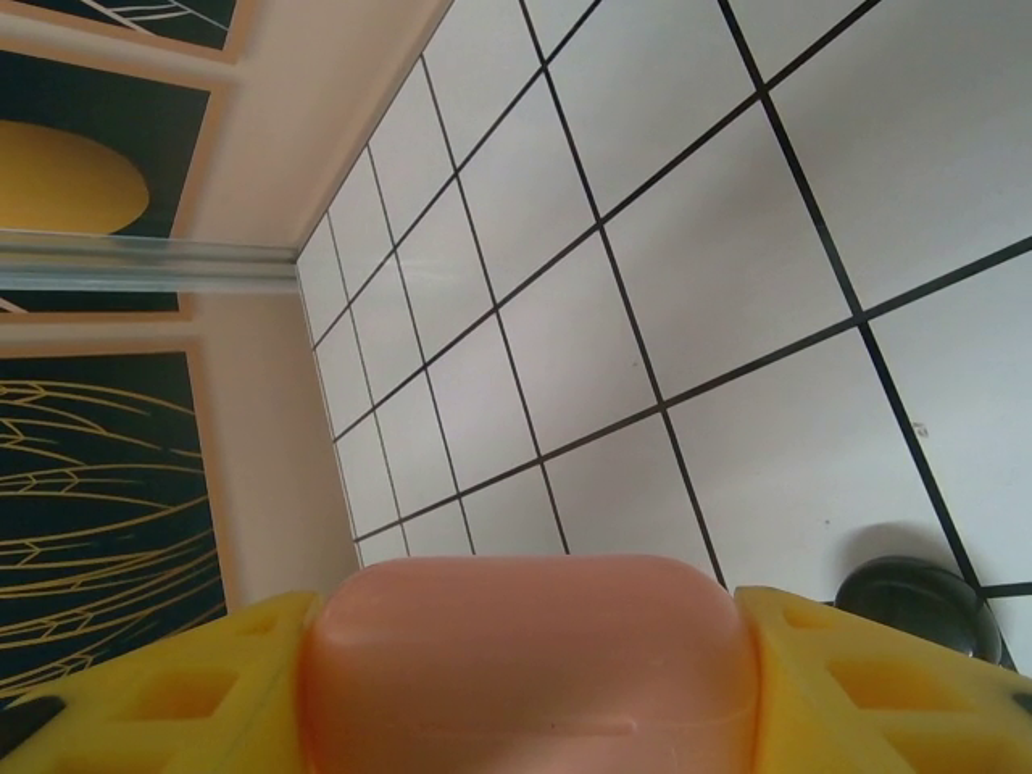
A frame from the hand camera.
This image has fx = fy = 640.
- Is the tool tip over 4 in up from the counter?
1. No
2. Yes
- 2. Yes
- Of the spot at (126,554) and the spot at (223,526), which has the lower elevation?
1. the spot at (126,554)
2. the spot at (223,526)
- 2. the spot at (223,526)
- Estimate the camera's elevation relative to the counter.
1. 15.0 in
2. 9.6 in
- 2. 9.6 in
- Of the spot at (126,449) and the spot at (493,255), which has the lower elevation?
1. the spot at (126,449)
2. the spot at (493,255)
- 2. the spot at (493,255)
